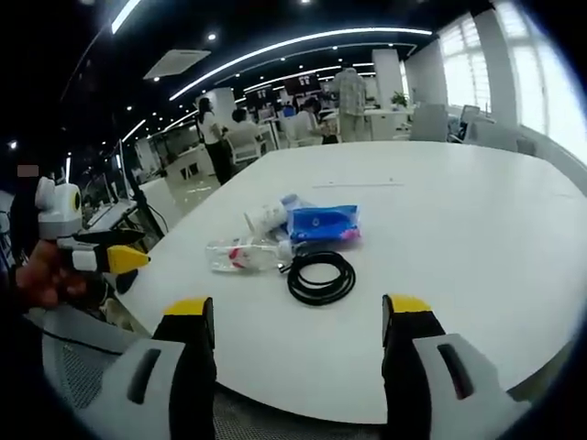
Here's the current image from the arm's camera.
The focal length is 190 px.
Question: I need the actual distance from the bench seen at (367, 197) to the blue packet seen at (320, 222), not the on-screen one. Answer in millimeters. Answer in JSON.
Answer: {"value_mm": 193}

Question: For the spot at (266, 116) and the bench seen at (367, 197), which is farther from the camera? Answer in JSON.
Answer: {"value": "spot at (266, 116)"}

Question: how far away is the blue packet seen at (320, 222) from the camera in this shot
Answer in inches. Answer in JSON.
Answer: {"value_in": 14.9}

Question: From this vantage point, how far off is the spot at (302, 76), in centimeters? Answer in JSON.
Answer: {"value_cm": 257.0}

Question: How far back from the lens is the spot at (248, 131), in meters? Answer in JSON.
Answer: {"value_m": 2.737}

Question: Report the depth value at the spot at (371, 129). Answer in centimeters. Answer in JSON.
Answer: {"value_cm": 271.9}

